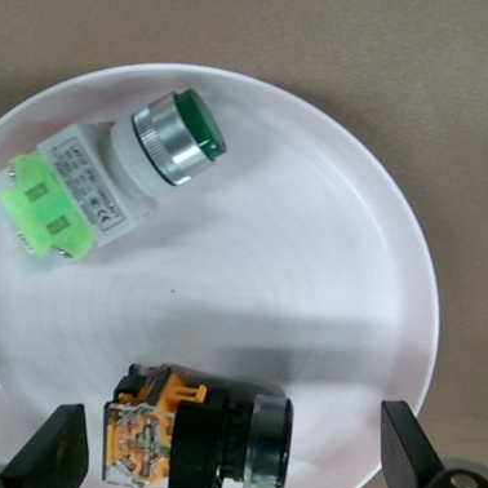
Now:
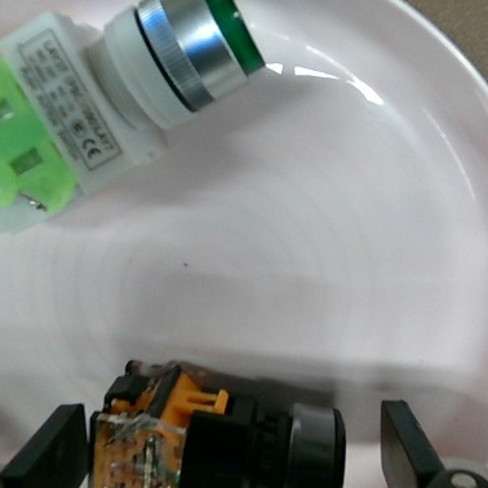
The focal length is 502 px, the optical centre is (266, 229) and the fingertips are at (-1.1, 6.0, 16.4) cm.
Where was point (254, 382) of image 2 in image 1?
[227, 377]
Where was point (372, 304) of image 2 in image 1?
[313, 314]
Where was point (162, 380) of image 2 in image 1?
[156, 378]
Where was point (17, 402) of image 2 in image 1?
[43, 396]
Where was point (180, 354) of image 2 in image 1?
[170, 358]
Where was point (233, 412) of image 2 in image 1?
[210, 401]
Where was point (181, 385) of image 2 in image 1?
[171, 382]
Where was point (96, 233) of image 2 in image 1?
[105, 268]
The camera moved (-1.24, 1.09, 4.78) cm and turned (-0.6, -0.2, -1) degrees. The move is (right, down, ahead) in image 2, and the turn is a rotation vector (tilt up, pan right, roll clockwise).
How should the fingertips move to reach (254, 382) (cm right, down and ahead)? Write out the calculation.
In image 1: (227, 377)
Lens distortion: small
Corrected for the turn = (227, 377) rotated by (0.6, 0.2, 1) degrees = (226, 371)
Disparity in x = 226 - 254 = -28 px
Pixels from centre = 226 - 266 = -40 px
Depth = (focal length * move right - pixels from centre * move ahead) / disparity = (502 * (-1.24) - (-40) * 4.78) / (-28) = (-622.48 - (-191.2)) / (-28) = -431.28 / (-28) = 15.4 cm
Right of the camera = (x - centre x) * depth / focal length = (254 - 266) * 15.4 / 502 = -0.4 cm
Down from the camera = (y - centre y) * depth / focal length = (382 - 229) * 15.4 / 502 = 4.7 cm
Offset = (right, down, depth) - fingertips = (-0.4, 4.7, 15.4) - (-1.1, 6.0, 16.4) = (0.7, -1.3, -1.0) cm
Between the fingers? maybe
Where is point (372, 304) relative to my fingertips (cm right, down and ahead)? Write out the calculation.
In image 1: (313, 314)
Lens distortion: small
Corrected for the turn = (313, 314) rotated by (0.6, 0.2, 1) degrees = (313, 309)
Disparity in x = 313 - 372 = -59 px
Pixels from centre = 313 - 266 = 47 px
Depth = (focal length * move right - pixels from centre * move ahead) / disparity = (502 * (-1.24) - 47 * 4.78) / (-59) = (-622.48 - 224.66) / (-59) = -847.14 / (-59) = 14.4 cm
Right of the camera = (x - centre x) * depth / focal length = (372 - 266) * 14.4 / 502 = 3.0 cm
Down from the camera = (y - centre y) * depth / focal length = (304 - 229) * 14.4 / 502 = 2.2 cm
Offset = (right, down, depth) - fingertips = (3.0, 2.2, 14.4) - (-1.1, 6.0, 16.4) = (4.1, -3.8, -2.0) cm
Between the fingers? no
